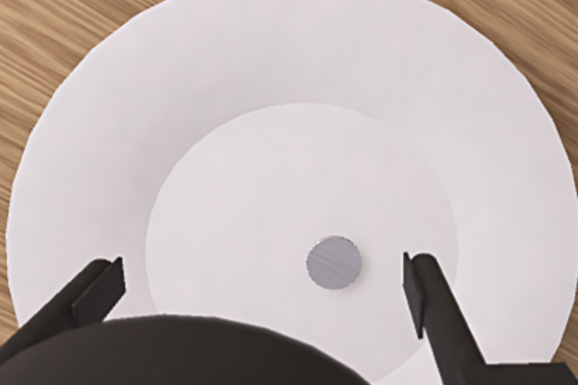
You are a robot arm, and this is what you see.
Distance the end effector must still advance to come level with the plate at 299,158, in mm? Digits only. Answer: 94
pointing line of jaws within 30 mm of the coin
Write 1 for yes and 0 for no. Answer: 0
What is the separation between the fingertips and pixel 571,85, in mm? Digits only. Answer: 167
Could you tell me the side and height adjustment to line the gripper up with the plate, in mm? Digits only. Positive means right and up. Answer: 4, 8
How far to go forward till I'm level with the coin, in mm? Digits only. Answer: 89
